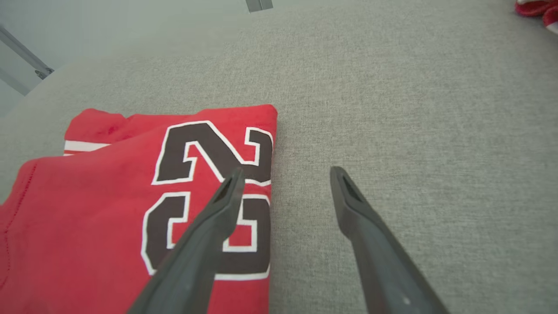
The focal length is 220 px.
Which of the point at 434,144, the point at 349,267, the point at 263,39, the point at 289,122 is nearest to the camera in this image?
the point at 349,267

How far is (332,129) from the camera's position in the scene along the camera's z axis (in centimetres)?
16.2

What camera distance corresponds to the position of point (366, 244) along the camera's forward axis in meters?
0.070

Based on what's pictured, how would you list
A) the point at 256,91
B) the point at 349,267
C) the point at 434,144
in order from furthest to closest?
1. the point at 256,91
2. the point at 434,144
3. the point at 349,267

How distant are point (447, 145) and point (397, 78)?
0.068 m

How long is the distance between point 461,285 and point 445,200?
44 mm

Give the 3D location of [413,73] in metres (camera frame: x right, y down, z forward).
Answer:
(0.111, -0.068, 0.174)

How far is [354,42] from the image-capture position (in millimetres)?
212

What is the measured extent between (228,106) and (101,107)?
18.3cm

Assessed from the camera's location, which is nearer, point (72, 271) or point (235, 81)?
point (72, 271)

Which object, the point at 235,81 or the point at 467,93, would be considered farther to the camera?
the point at 235,81

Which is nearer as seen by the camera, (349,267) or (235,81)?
(349,267)

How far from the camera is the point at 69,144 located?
190 millimetres

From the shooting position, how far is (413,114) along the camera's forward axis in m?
0.153

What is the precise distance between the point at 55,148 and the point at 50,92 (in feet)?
0.634

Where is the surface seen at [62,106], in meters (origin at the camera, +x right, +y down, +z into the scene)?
(-0.309, -0.071, 0.296)

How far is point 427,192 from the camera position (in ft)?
0.412

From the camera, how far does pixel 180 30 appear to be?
34.4cm

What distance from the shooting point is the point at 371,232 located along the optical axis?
0.072 metres

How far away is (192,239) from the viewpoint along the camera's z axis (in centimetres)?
6.8

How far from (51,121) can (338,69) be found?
1.224ft

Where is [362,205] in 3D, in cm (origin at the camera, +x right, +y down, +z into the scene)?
(3.2, 1.9, 8.2)

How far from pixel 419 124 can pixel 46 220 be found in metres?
0.270
